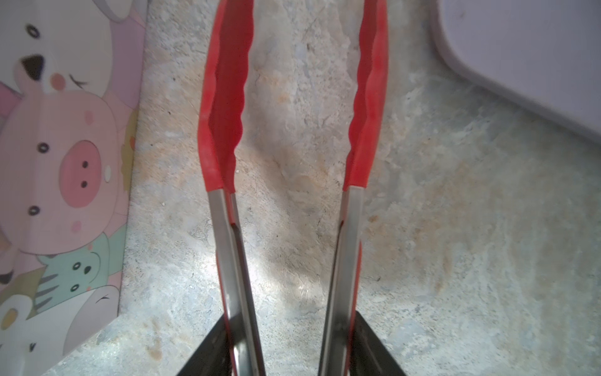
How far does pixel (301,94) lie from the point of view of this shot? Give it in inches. 4.7
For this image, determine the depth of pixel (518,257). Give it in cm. 12.0
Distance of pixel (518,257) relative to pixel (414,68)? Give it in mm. 115
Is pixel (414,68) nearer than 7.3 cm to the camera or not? no
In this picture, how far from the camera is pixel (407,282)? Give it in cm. 12.7
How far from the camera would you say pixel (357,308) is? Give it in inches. 5.2
